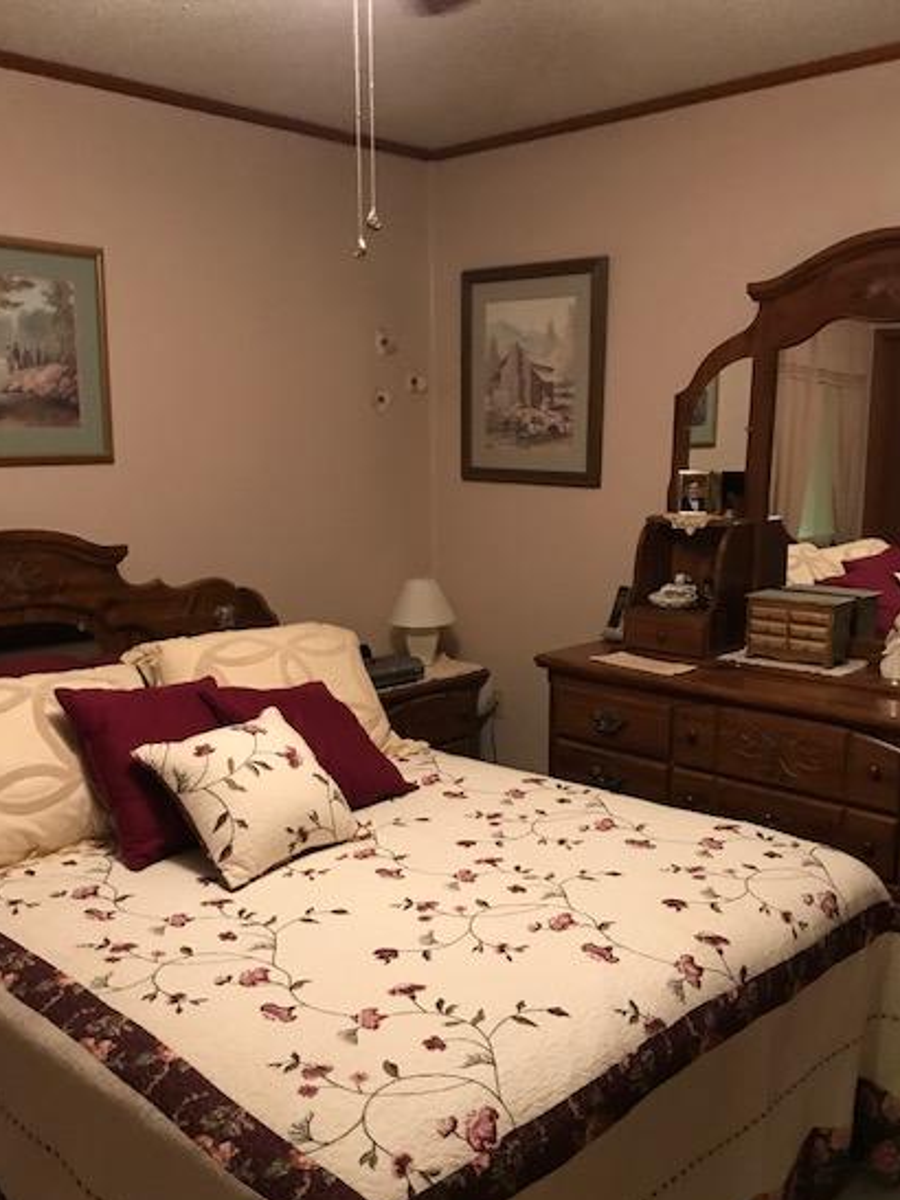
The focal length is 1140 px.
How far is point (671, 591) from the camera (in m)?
3.533
